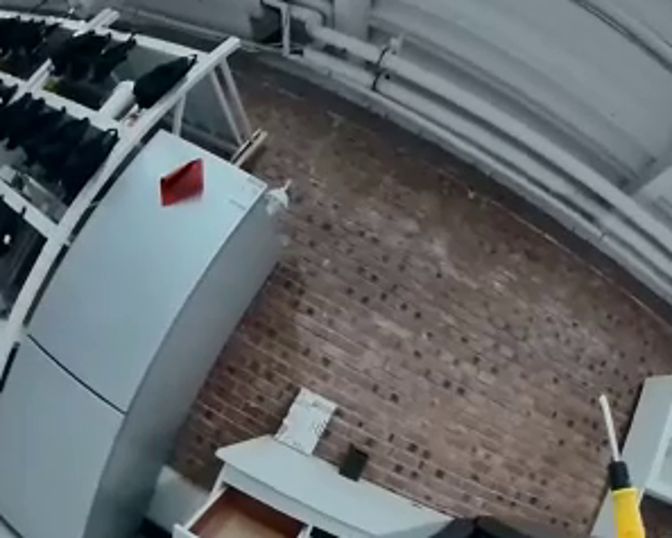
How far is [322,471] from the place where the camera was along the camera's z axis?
4.161 feet

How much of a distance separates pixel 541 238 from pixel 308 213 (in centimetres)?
134.4

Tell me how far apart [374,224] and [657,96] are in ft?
5.382

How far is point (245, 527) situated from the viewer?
0.964 metres

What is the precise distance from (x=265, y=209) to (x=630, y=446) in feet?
7.060

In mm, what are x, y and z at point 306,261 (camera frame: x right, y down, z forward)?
(-149, -41, 1836)

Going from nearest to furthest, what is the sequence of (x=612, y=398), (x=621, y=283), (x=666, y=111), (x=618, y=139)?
(x=666, y=111) < (x=612, y=398) < (x=618, y=139) < (x=621, y=283)

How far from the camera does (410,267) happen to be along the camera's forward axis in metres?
1.783

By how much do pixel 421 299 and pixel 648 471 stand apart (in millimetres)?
1507

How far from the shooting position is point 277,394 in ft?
5.252

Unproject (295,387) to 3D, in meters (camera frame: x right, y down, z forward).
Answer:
(-0.211, 0.546, 1.605)

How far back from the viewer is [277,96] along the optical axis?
7.526 feet

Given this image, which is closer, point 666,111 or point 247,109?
point 666,111

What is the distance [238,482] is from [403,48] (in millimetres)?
2447

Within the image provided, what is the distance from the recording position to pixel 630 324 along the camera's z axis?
1.562m

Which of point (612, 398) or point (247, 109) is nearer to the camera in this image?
point (612, 398)

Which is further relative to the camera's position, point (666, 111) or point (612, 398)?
point (612, 398)

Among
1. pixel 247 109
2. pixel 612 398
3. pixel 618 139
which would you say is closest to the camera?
pixel 612 398

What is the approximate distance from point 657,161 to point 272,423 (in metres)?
2.502

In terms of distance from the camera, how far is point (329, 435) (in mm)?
1509

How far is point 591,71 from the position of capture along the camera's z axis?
1391 millimetres

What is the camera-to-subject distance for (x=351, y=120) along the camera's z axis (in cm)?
217.5

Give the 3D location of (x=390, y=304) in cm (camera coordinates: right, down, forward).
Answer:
(26.6, 17.1, 171.9)
